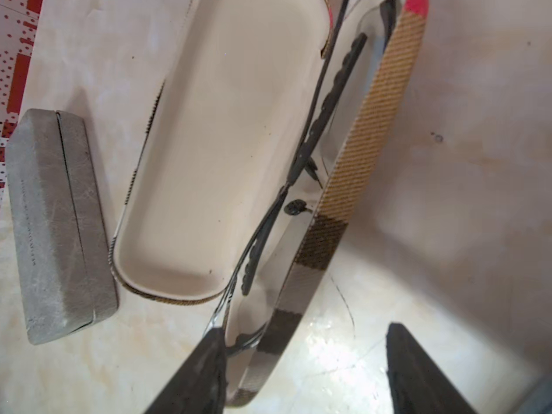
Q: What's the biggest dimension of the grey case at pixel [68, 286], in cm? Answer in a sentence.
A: Taking its longest dimension, the grey case at pixel [68, 286] measures about 15.9 centimetres.
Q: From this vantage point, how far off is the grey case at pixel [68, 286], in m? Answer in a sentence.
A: In camera coordinates, the grey case at pixel [68, 286] has a depth of 0.200 metres.
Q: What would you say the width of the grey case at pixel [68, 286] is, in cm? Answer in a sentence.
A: Edge to edge, the grey case at pixel [68, 286] spans 7.0 centimetres.
